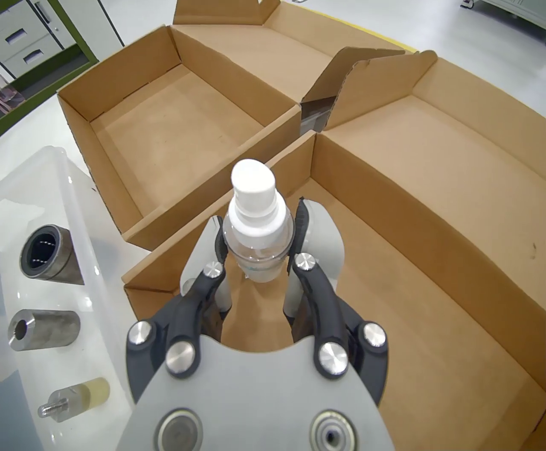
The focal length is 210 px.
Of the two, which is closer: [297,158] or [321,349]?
[321,349]

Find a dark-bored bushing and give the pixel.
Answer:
[46,255]

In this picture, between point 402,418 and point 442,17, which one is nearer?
point 402,418

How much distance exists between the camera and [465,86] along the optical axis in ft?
0.760

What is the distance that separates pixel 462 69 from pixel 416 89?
59 millimetres

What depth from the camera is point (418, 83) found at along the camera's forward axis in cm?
25.6

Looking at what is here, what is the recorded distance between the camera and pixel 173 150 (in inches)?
11.33

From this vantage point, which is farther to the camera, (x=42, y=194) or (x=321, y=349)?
(x=42, y=194)

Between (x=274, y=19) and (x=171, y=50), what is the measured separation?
0.710ft

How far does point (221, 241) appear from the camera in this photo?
0.108 meters

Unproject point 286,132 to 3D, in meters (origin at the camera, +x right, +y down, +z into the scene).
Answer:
(0.019, -0.088, 0.208)

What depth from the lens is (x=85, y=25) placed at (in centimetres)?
110.9

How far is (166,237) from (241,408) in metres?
0.181

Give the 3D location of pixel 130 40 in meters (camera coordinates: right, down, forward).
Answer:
(-1.156, -1.511, 1.603)

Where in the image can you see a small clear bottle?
(257, 222)

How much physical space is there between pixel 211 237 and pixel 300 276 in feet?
0.167

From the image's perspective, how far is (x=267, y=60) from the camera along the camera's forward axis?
0.261 meters

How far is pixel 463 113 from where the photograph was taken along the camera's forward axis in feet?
0.776

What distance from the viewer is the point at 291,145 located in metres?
0.182
